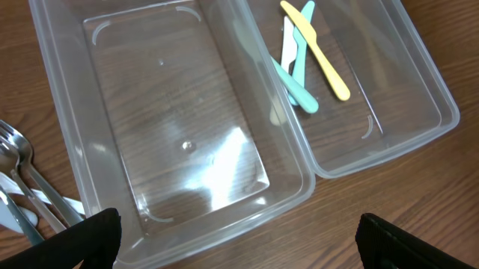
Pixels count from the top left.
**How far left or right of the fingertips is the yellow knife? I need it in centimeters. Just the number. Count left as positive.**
-13.8

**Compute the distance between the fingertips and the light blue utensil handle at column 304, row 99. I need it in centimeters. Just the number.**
26.3

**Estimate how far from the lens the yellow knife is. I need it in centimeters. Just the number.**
34.4

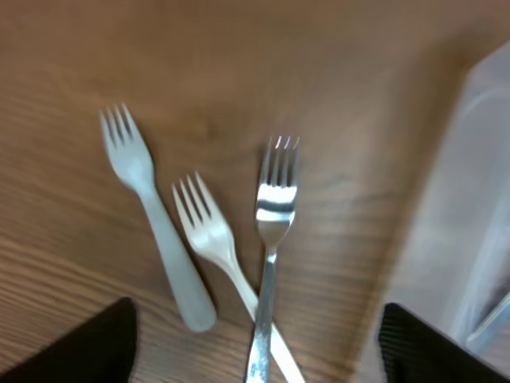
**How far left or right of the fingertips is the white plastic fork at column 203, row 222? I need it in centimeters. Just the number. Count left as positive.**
3.9

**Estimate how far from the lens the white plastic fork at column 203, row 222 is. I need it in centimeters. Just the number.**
23.9

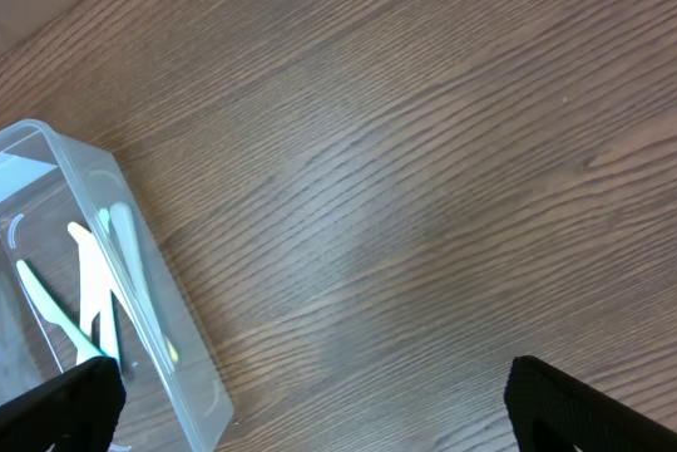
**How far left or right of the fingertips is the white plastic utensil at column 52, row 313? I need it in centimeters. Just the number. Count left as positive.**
26.9

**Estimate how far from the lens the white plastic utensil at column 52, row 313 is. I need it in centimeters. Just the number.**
42.1

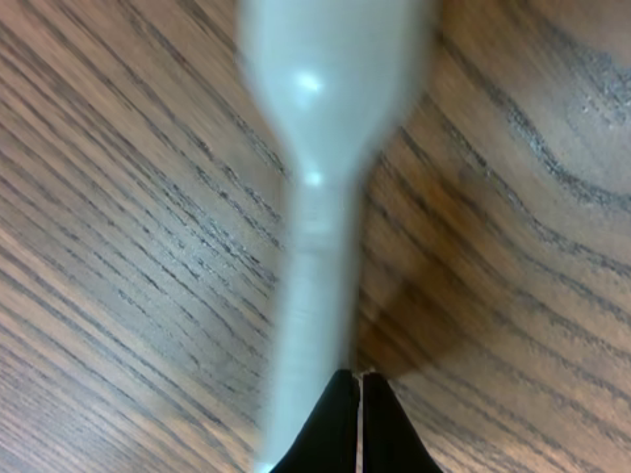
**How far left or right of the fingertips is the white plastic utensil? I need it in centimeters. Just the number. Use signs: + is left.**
0.4

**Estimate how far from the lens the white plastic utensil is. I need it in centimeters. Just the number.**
7.4

